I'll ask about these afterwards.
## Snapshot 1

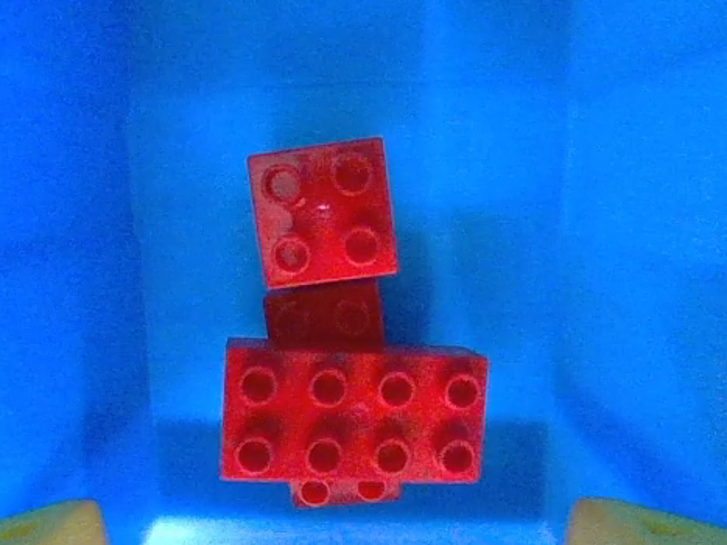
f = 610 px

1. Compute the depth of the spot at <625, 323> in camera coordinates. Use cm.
14.3
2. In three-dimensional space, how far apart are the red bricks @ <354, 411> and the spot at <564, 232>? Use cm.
8.1
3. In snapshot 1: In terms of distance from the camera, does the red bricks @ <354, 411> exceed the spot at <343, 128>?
no
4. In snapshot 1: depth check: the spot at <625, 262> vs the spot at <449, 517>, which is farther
spot at <449, 517>
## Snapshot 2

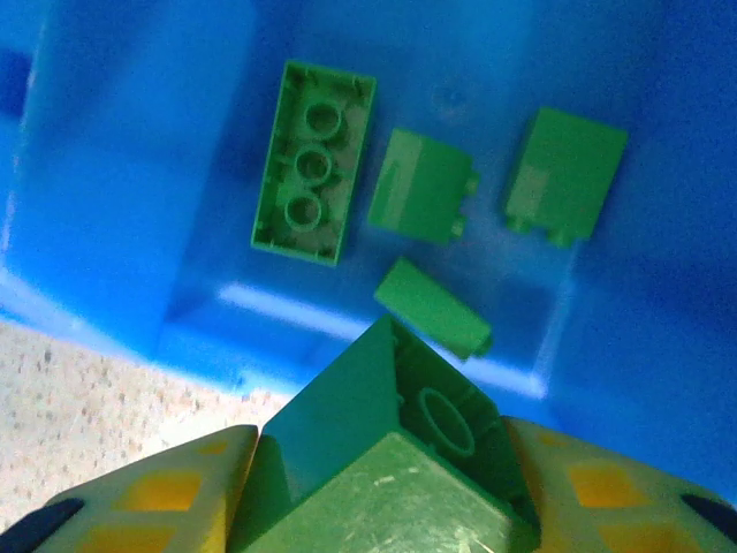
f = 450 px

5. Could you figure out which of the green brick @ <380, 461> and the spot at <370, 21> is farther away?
spot at <370, 21>
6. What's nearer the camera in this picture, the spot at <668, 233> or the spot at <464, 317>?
spot at <668, 233>
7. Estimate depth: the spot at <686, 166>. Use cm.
12.3
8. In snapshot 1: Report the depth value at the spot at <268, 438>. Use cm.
14.3
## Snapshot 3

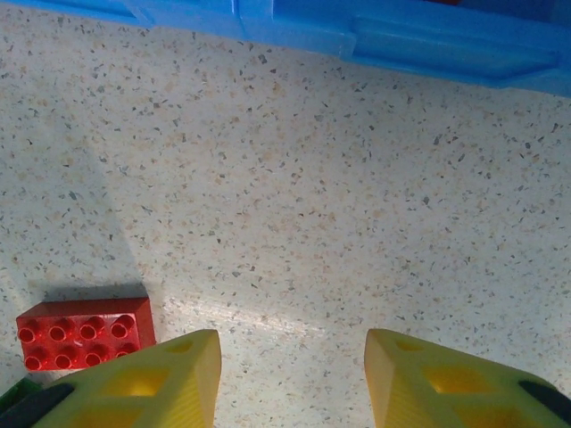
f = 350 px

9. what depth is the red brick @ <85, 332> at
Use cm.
17.9
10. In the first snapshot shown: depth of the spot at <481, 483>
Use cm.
19.1
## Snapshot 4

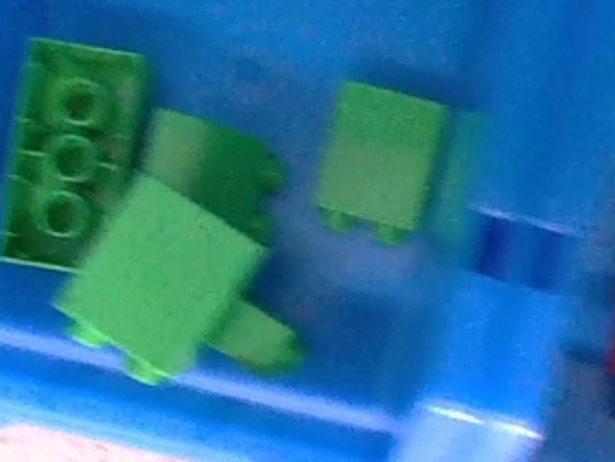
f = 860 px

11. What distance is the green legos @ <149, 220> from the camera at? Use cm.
21.3
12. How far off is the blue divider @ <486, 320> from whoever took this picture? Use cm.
15.5
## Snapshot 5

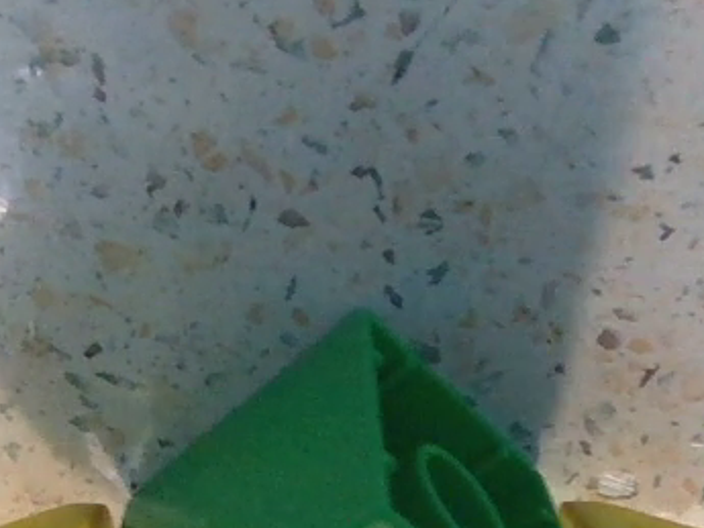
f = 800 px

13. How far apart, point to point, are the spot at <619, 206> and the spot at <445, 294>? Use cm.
2.0
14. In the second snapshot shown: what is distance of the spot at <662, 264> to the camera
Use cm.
12.1
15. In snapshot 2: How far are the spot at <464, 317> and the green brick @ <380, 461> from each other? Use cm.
9.3
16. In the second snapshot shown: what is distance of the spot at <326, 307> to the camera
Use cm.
18.2
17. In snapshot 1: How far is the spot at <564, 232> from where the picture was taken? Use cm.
17.7
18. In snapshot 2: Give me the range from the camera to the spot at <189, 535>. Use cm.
5.5
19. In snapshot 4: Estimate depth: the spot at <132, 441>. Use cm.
21.5
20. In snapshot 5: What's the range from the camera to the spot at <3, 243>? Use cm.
8.0
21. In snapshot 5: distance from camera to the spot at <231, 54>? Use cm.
7.4
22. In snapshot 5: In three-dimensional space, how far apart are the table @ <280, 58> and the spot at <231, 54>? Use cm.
0.5
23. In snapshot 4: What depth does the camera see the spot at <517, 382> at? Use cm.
15.2
